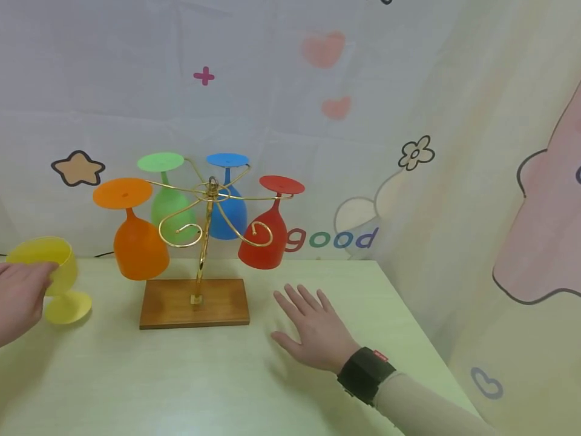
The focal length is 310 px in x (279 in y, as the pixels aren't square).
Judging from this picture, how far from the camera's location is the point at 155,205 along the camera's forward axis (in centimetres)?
53.5

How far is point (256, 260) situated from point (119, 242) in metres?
0.232

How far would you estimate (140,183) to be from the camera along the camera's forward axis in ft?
1.353

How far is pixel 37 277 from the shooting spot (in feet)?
1.240

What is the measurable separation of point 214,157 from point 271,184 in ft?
0.422

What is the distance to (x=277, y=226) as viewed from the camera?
0.545 meters

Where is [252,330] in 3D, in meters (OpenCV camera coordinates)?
(-0.078, 0.251, 0.620)

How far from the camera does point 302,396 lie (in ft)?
1.750

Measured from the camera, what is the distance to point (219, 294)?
659 millimetres

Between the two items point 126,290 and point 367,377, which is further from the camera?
point 126,290

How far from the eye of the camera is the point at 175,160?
0.497m

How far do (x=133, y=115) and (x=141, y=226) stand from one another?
25.6 cm

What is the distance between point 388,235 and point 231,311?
1.551ft

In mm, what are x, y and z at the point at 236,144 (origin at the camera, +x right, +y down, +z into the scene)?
(-108, -163, 615)

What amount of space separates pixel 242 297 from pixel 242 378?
185 millimetres

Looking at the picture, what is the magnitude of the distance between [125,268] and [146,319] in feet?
0.508

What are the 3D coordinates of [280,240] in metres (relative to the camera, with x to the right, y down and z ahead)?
(-0.018, 0.045, 0.557)

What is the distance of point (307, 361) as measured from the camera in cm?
47.8

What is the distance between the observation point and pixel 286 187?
50.9cm
